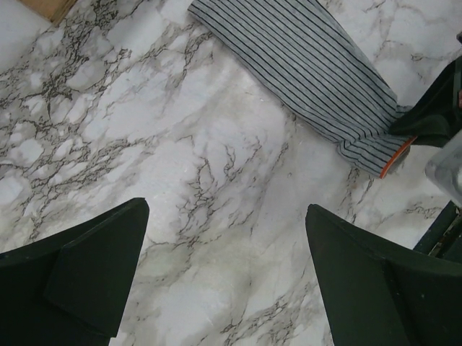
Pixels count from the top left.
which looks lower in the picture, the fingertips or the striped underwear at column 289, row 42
the fingertips
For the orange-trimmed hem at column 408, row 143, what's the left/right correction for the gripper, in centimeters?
16.3 centimeters to the right
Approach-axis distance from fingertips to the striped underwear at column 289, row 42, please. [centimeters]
20.7 centimeters
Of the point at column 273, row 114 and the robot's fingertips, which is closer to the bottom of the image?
the robot's fingertips
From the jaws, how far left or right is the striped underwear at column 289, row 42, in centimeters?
6.5 centimeters to the right
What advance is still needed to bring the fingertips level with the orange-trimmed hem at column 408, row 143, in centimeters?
10.1 centimeters
